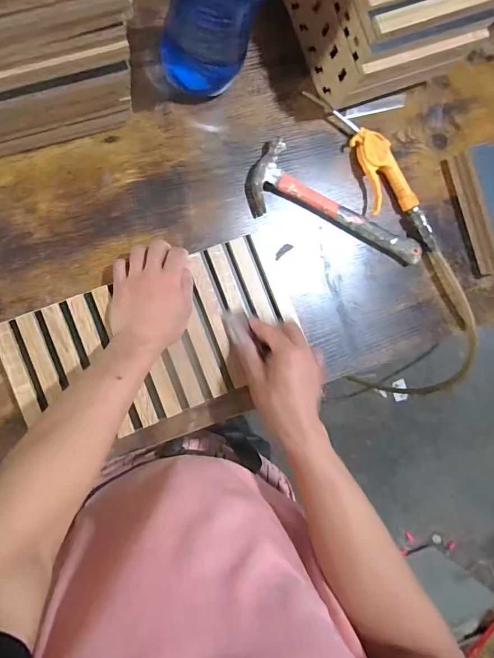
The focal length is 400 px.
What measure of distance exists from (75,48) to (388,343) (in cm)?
53.5

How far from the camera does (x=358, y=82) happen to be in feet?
1.580

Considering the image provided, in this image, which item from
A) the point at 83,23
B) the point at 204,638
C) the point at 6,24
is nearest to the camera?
the point at 204,638

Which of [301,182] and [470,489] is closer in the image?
[301,182]

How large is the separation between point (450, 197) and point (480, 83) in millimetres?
179

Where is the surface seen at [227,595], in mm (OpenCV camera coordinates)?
(-16, 180, 289)

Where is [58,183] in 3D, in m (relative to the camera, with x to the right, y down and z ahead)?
(-0.246, -0.191, 0.476)

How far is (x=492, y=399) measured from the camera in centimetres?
178.6

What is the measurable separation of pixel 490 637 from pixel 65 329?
149.9 centimetres

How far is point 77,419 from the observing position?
338 millimetres

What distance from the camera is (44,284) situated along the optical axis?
481 millimetres

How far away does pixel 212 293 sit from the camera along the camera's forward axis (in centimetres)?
51.1

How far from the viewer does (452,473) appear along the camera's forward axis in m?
1.739

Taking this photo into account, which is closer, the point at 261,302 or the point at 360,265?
the point at 261,302

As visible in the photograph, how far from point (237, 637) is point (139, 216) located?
444mm

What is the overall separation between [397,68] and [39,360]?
563mm

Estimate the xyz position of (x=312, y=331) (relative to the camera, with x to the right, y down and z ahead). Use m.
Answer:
(0.086, -0.002, 0.573)

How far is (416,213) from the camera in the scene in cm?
58.6

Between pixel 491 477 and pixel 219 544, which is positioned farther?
pixel 491 477

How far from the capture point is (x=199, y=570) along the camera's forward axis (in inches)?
11.98

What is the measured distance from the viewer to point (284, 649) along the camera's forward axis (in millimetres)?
257

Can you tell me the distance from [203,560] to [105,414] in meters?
0.146

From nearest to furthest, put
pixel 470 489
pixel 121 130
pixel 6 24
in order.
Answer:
pixel 6 24 → pixel 121 130 → pixel 470 489
